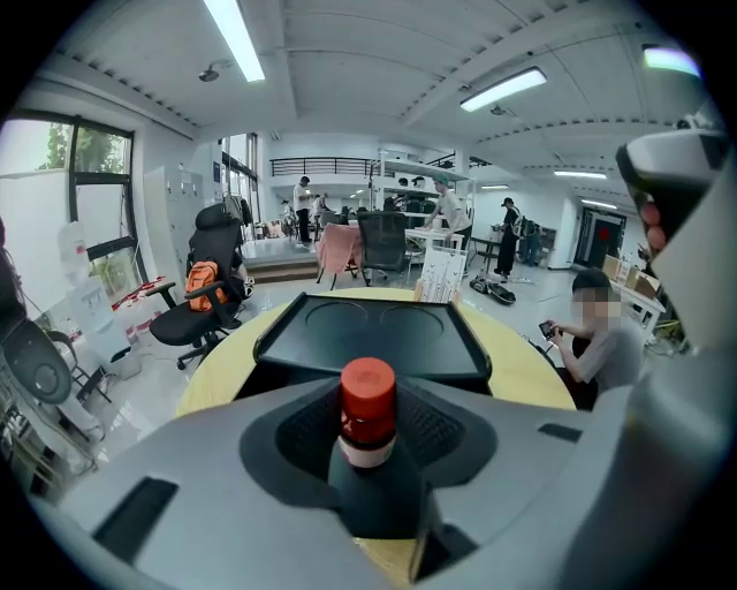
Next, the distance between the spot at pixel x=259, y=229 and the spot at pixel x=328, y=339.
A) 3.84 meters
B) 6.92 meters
B
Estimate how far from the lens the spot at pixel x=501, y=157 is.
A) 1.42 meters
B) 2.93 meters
B
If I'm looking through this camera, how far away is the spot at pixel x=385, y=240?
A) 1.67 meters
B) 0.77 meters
A
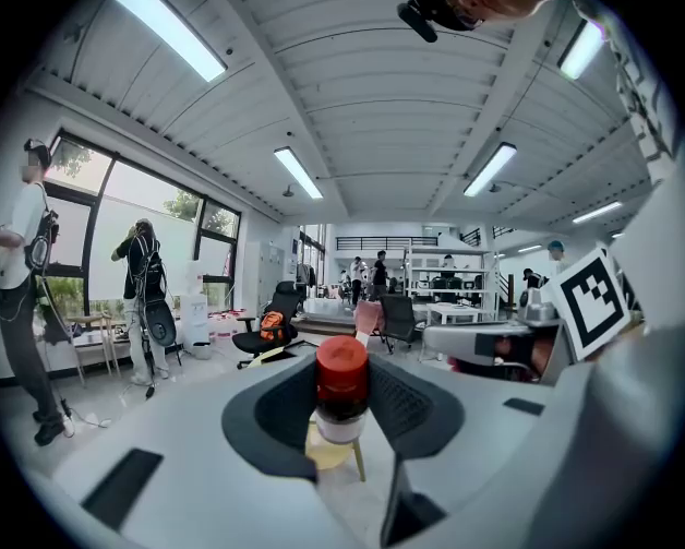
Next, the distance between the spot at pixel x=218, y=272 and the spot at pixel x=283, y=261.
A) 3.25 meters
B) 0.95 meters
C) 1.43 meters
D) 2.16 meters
C
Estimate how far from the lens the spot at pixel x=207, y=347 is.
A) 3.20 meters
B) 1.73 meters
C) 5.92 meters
B
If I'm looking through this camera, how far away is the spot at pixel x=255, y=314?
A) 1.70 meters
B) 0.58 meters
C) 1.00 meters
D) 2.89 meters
D
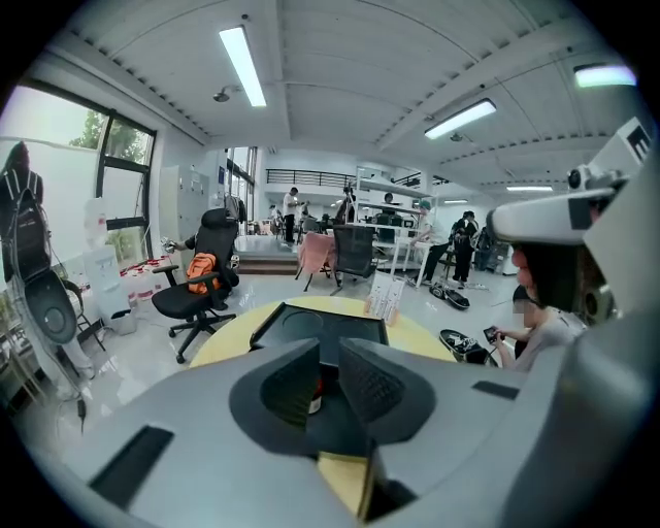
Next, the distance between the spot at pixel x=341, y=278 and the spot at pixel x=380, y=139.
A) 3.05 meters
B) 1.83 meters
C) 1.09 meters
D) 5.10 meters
A
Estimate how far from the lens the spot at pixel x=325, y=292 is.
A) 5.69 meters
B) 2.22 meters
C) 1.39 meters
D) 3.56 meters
B
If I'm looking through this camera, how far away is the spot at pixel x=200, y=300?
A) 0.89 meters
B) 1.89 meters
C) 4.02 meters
A
